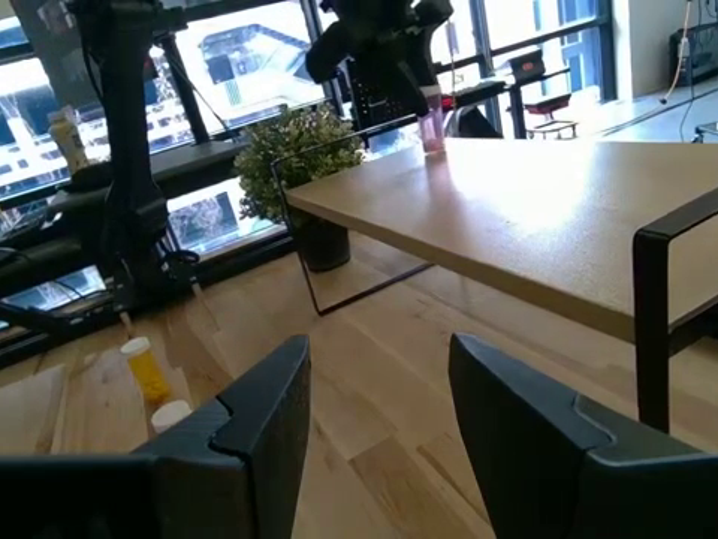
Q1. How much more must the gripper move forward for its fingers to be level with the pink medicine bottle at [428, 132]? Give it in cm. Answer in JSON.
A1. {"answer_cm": 41.6}

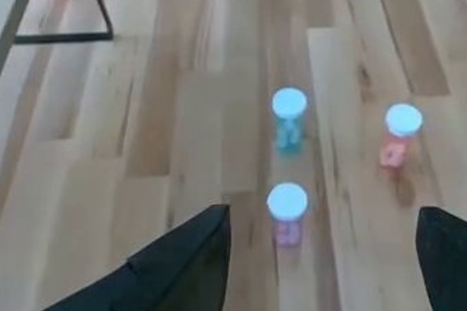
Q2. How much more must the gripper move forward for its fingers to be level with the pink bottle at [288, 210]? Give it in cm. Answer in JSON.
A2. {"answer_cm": 17.9}

